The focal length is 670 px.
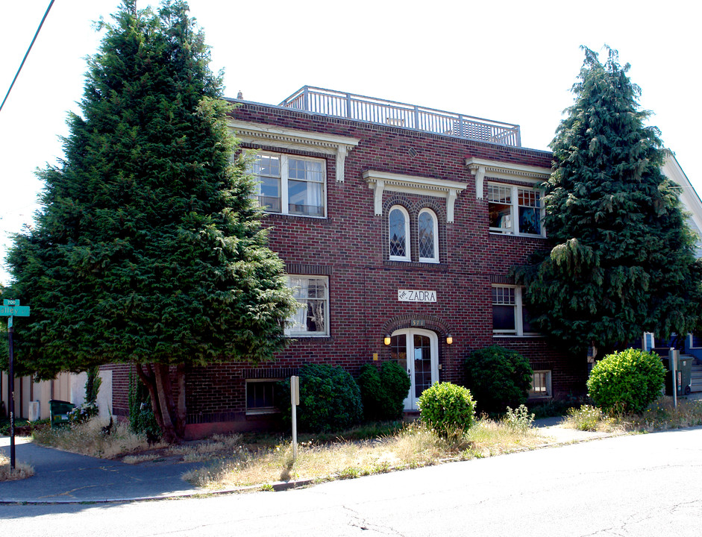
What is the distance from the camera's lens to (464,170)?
66.5ft

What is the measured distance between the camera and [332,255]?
58.3ft

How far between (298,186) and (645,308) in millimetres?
10601

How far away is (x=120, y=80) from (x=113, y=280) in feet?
14.0

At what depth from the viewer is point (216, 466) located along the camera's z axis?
1161 cm

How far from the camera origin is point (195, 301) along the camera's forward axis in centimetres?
1252

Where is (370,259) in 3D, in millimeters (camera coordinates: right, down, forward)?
(533, -256, 18344)

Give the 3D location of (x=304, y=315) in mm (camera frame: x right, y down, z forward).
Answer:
(-1225, 1215, 17406)

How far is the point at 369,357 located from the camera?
17906mm

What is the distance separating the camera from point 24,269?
41.2 ft

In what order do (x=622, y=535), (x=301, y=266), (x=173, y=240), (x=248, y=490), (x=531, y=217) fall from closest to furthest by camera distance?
1. (x=622, y=535)
2. (x=248, y=490)
3. (x=173, y=240)
4. (x=301, y=266)
5. (x=531, y=217)

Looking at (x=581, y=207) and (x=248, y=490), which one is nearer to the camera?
(x=248, y=490)

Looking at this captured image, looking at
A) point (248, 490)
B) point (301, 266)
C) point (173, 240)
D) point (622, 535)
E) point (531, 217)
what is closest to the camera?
point (622, 535)

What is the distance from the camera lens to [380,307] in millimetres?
18266

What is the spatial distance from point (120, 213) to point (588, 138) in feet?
47.4

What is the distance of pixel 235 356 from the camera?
521 inches

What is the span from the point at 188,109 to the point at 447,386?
778 centimetres

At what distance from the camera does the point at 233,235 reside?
13609 mm

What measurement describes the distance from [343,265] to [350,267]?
0.21m

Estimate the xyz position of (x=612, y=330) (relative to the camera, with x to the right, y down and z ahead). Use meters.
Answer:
(7.53, 1.80, 19.25)

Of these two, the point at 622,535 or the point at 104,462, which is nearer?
the point at 622,535

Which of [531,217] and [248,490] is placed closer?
[248,490]

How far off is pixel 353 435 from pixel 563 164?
37.7 ft
